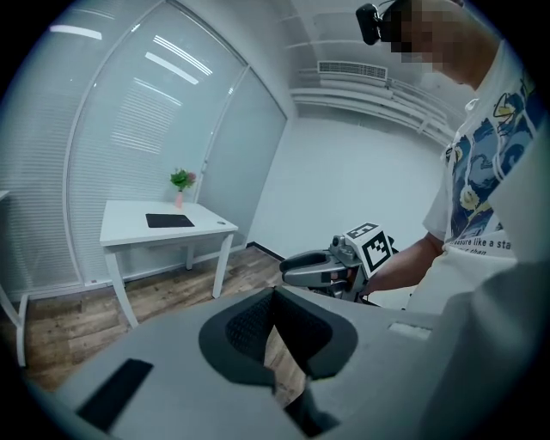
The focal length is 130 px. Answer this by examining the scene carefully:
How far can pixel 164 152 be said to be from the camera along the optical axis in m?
0.80

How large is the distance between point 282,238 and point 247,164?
1.35 m

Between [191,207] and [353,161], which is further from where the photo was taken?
[353,161]

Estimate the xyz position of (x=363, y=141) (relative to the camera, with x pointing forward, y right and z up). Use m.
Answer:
(1.754, 1.495, 1.329)

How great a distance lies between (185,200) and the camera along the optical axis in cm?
112.6

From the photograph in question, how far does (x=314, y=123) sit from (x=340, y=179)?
1191 millimetres

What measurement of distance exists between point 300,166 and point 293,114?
3.581ft

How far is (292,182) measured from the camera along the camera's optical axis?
216.7 centimetres

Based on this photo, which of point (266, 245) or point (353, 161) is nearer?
point (353, 161)

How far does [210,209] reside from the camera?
1461 millimetres

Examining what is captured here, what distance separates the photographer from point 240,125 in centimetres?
132.4

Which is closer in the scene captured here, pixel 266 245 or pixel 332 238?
pixel 332 238

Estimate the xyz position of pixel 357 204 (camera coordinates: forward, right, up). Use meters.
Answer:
(1.851, 1.302, 0.232)

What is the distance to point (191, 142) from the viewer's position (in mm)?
960

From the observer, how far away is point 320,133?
2004mm

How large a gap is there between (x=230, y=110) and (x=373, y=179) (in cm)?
221.5

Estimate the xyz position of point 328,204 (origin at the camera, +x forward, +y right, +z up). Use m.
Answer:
(2.007, 0.858, 0.237)

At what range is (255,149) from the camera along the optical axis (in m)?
1.72

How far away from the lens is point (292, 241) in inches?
87.94

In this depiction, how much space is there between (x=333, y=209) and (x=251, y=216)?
1.38 m

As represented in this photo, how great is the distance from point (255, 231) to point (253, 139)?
5.056ft
